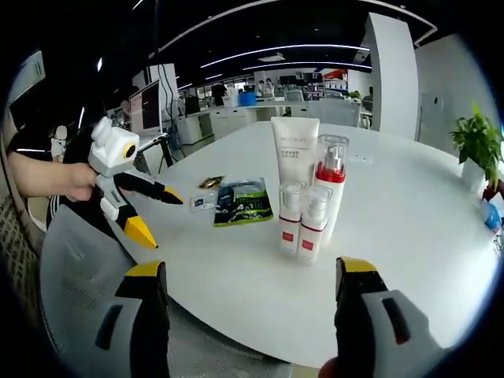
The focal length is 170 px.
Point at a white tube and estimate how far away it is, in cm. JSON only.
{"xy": [296, 134], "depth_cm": 18.7}
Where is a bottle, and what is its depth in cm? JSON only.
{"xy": [317, 201], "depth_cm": 15.8}
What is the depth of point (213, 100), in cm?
369.9
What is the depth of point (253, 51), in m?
3.572
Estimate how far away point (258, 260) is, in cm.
23.3
